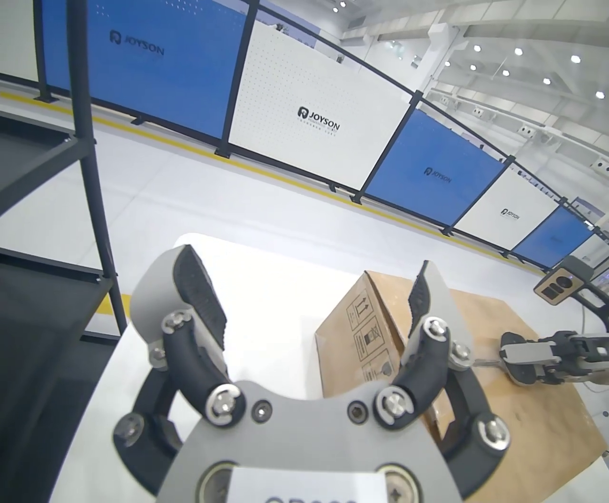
depth order the surface at (87, 197) vs the surface at (360, 5) - farther - the surface at (360, 5)
the surface at (361, 177) distance to camera - 244.8 centimeters
the surface at (137, 372)-to-surface at (206, 117) depth gap - 166.0 centimeters
